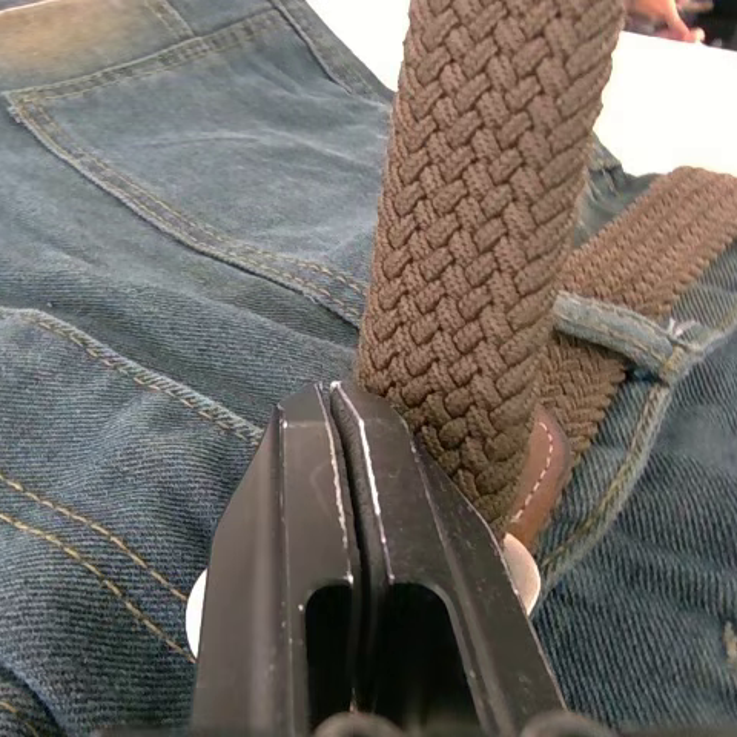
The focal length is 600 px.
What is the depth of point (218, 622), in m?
0.057
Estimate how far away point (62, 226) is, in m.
0.178
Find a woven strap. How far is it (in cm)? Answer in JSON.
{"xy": [502, 77], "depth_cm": 7.4}
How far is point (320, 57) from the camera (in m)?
0.294
